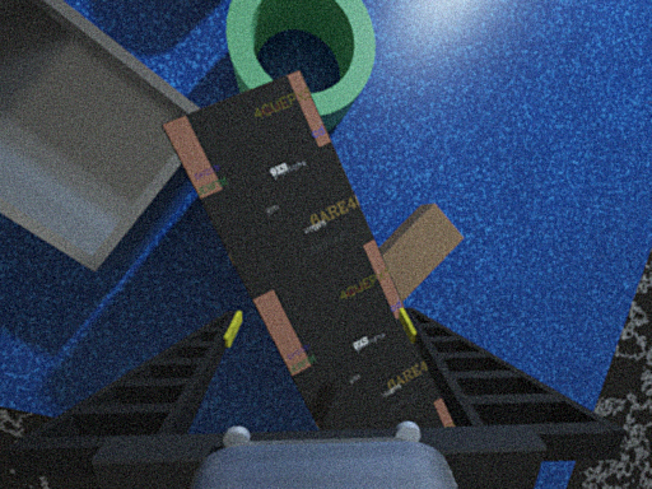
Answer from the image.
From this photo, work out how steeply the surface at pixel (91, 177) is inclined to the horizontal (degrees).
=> About 0 degrees.
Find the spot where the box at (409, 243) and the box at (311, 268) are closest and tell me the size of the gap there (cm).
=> About 0.7 cm.
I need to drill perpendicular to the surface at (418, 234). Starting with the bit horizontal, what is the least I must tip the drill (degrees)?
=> About 90 degrees.
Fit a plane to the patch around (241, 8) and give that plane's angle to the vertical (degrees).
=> About 90 degrees.
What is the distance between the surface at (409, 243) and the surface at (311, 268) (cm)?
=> About 13.8 cm.
